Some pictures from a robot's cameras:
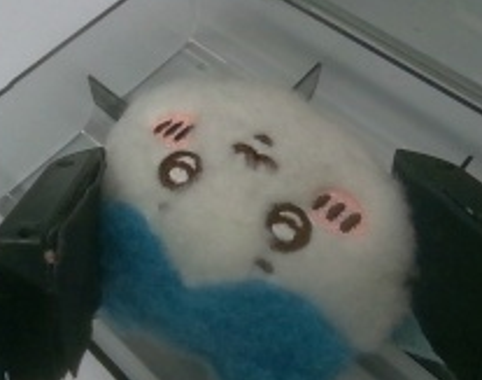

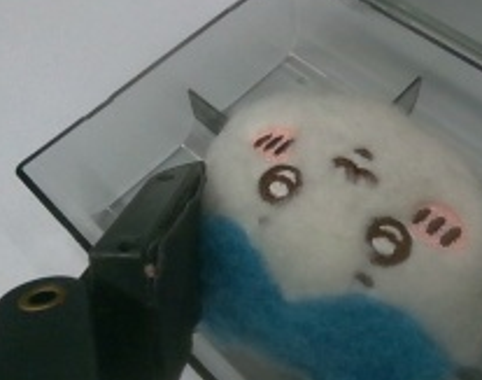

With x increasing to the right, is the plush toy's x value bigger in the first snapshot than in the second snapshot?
no
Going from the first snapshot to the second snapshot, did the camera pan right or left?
left
